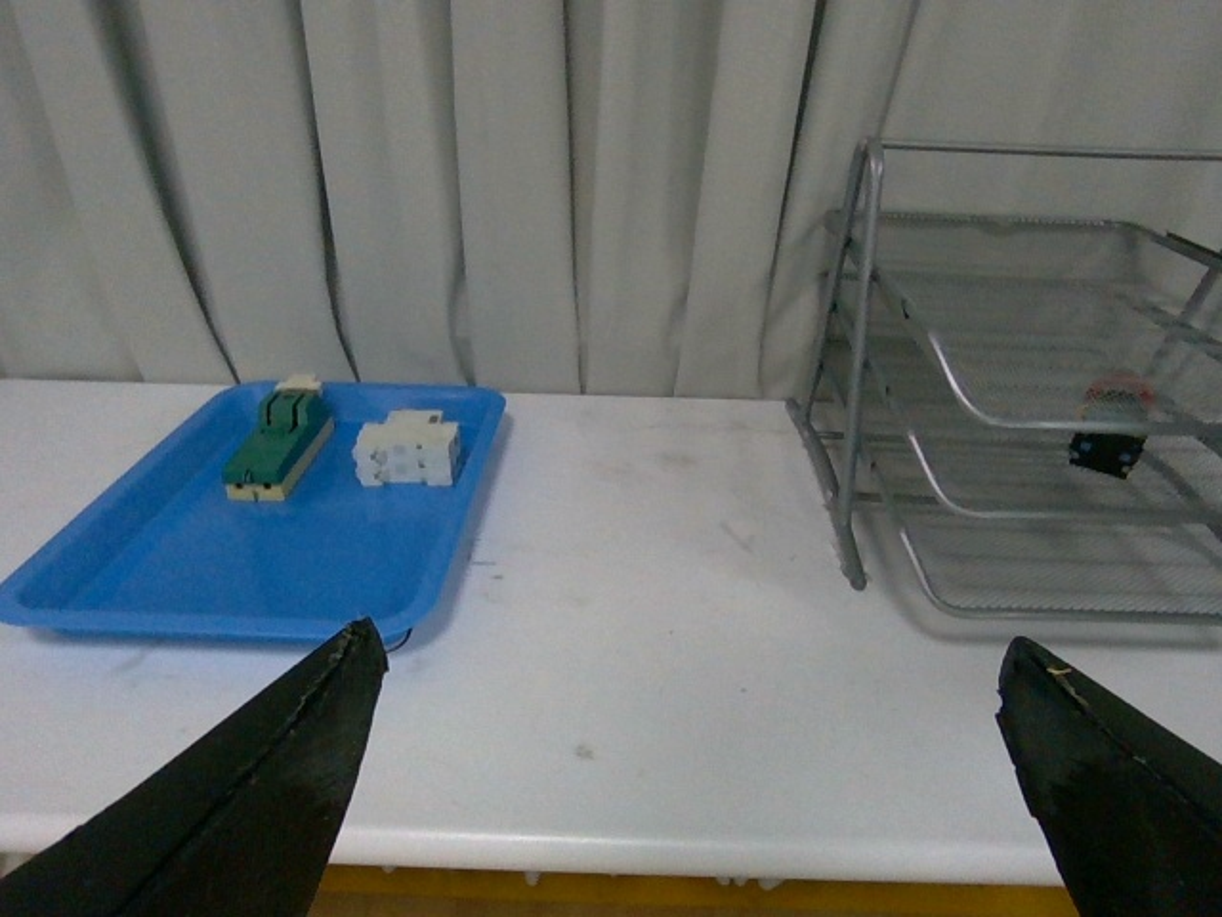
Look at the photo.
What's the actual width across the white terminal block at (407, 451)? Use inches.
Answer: The white terminal block at (407, 451): about 3 in.
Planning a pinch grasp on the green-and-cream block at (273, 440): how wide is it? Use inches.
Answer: That'd be about 2 in.
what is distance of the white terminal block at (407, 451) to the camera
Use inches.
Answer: About 24 in from the camera.
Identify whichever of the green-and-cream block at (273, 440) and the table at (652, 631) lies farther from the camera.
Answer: The green-and-cream block is deeper.
